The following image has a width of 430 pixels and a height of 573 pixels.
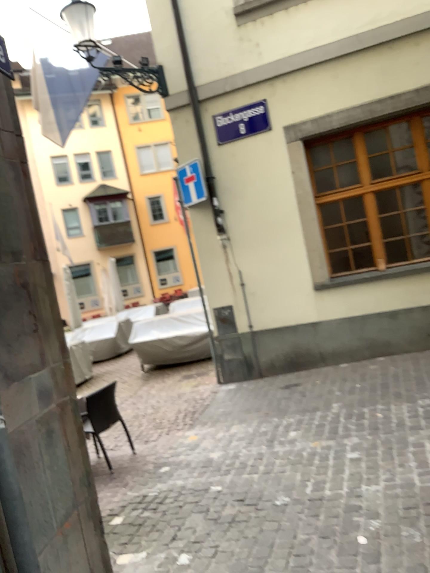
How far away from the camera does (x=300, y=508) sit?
10.0 feet

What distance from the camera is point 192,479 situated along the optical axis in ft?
12.9

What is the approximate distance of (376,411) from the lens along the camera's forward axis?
4.44 metres

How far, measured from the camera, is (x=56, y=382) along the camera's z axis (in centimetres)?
239

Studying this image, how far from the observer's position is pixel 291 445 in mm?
4141

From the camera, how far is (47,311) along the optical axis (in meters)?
2.45

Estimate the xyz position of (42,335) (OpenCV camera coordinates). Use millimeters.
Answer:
(-850, 250, 2369)

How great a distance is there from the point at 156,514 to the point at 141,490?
576 millimetres

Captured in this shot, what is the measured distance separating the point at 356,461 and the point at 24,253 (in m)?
2.71

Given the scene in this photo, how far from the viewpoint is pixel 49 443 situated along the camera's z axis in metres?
2.26

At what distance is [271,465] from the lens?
382 centimetres

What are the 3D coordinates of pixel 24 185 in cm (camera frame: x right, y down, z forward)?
(-96, -50, 243)

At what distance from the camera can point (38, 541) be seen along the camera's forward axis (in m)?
2.03

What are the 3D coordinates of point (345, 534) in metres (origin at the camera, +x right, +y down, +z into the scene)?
(0.71, 1.38, 2.66)
